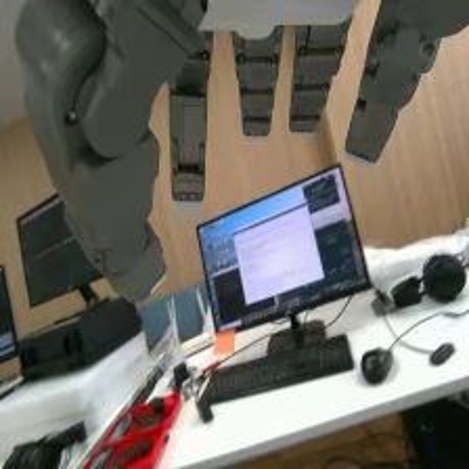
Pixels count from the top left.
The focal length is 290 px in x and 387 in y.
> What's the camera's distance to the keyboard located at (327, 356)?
0.768 m.
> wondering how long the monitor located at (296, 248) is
0.524 m.
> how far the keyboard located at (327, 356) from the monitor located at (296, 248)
0.286 m.
